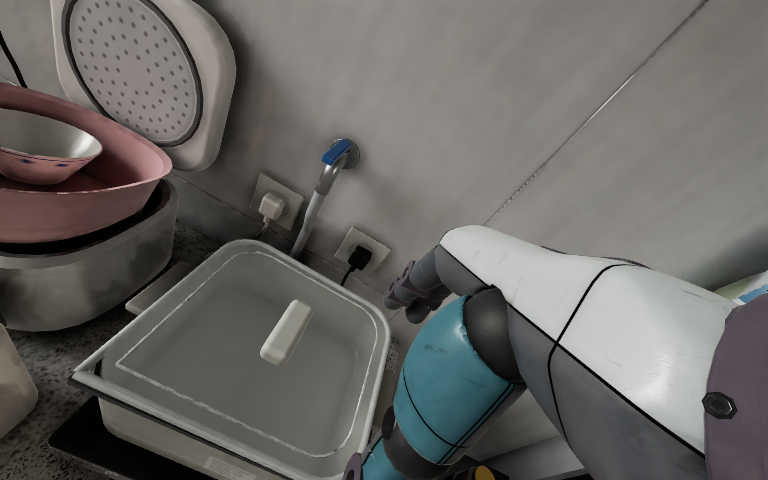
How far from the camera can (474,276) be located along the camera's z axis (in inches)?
4.26

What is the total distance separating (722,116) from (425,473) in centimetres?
49.6

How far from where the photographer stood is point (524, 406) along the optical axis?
71.3cm

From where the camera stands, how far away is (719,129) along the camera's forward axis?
1.103 feet

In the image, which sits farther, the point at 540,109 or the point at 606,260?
the point at 540,109

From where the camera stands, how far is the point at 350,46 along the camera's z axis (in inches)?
14.30

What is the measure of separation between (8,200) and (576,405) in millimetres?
416

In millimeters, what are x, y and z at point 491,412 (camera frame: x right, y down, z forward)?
(34, 55, 90)

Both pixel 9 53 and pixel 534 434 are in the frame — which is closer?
pixel 9 53

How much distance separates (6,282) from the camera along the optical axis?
0.972ft

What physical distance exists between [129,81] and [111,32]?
54 mm

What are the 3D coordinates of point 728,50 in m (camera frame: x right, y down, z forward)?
(0.363, -0.199, 0.299)

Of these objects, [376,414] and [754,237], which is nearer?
[376,414]

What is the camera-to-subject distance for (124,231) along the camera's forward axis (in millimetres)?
361

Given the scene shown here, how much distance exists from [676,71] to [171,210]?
0.67 m

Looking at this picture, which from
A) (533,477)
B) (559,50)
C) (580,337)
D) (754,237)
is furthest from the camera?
(533,477)

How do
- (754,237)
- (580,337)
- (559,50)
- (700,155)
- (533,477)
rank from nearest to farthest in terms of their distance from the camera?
(580,337)
(559,50)
(700,155)
(754,237)
(533,477)

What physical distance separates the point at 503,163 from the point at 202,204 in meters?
0.55

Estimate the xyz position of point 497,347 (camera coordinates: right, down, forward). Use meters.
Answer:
(0.034, 0.032, 0.085)

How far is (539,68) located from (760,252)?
41.9cm

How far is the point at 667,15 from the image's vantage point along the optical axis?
0.962ft

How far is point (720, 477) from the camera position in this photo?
4.3 cm

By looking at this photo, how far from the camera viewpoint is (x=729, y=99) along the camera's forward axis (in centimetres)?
32.0
